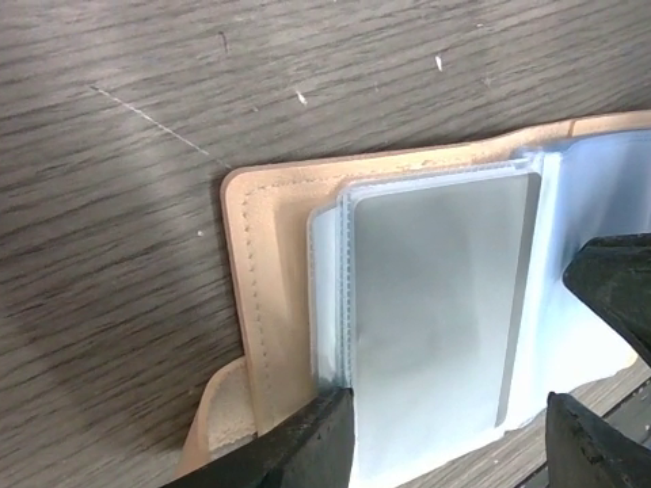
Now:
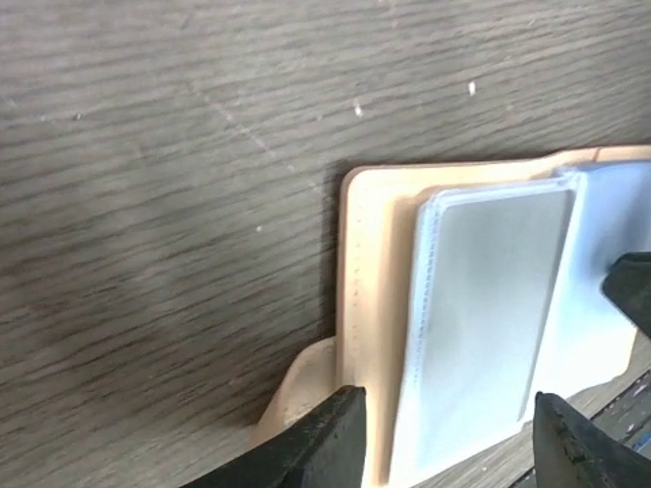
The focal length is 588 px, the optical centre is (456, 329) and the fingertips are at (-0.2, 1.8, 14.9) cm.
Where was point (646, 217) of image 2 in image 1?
[637, 195]
